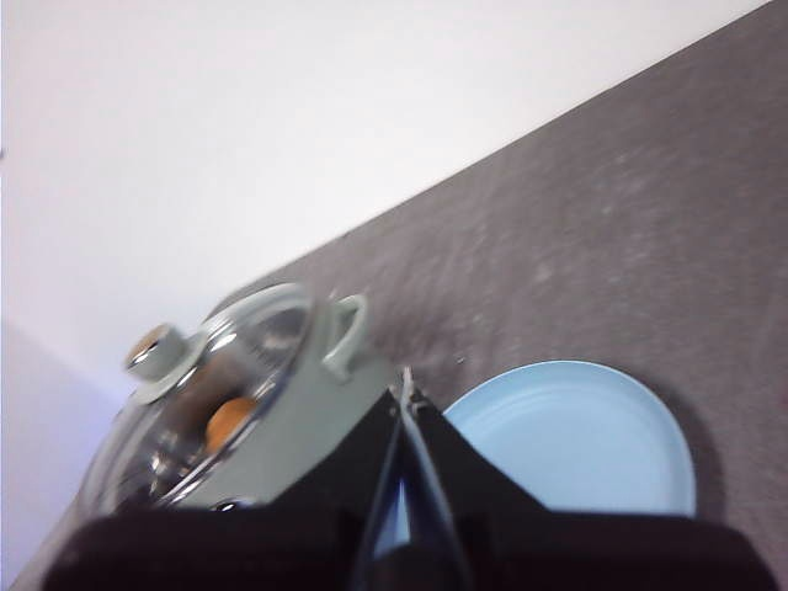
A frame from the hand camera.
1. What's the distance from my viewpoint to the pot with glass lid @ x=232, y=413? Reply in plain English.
I'd say 44.9 centimetres.
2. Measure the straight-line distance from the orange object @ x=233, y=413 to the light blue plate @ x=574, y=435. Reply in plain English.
Roughly 26.4 centimetres in a straight line.
